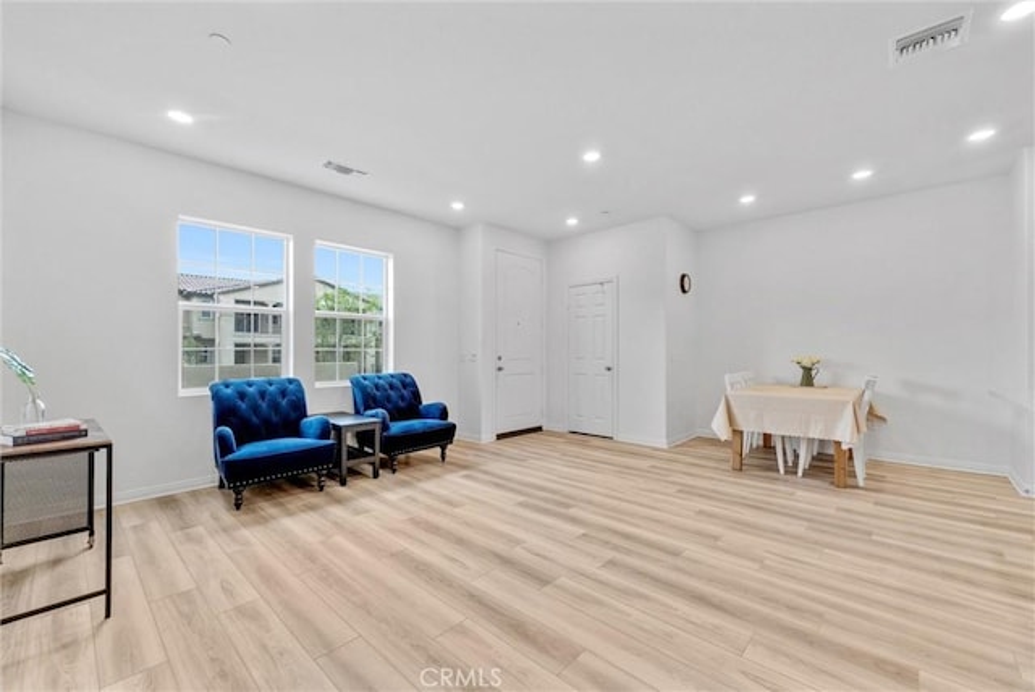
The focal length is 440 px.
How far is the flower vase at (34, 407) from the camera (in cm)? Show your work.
Opposite edges: (34, 392), (34, 423)
Physical span: about 15.1 cm
Apparent span = 423 - 392 = 31 px
Depth = focal length * physical span / apparent span = 440 * 15.1 / 31 = 214.3 cm
